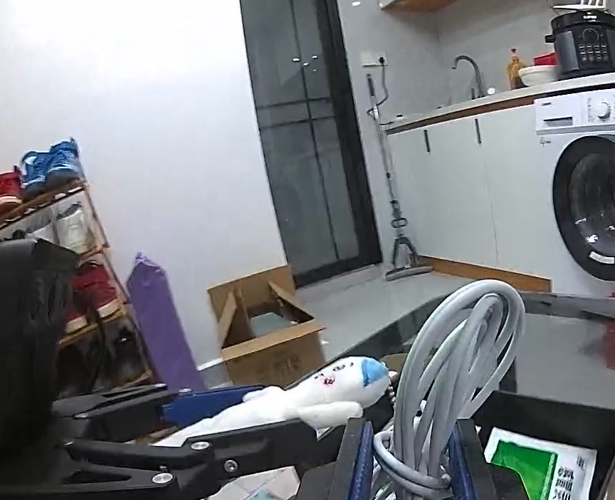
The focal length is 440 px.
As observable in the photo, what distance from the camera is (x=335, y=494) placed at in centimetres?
8.1

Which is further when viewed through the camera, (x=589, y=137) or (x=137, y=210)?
(x=137, y=210)

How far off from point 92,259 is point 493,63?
2.237 metres

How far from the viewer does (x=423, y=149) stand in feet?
7.435

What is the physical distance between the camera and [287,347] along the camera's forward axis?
53.50 inches

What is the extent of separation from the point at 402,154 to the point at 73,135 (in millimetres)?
1750

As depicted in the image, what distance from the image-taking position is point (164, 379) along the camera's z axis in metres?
1.321

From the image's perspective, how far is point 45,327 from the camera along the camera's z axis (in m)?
0.170

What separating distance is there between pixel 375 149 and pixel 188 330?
1.546 m

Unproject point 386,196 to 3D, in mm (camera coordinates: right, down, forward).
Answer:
(461, -326, 2583)

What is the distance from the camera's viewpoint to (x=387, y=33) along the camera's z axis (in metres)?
2.512

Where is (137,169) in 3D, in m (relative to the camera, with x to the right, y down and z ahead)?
(-0.634, -0.309, 1.514)

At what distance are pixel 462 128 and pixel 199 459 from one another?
6.753 feet

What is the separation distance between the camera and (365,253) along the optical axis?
2.639m

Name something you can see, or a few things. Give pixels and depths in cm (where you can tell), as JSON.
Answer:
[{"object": "cable", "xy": [446, 375]}, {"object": "box", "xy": [610, 454]}, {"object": "doll", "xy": [318, 397], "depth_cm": 18.4}]

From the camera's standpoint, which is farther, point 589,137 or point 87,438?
point 589,137

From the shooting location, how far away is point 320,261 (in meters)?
2.563

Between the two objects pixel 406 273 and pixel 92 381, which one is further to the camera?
pixel 406 273
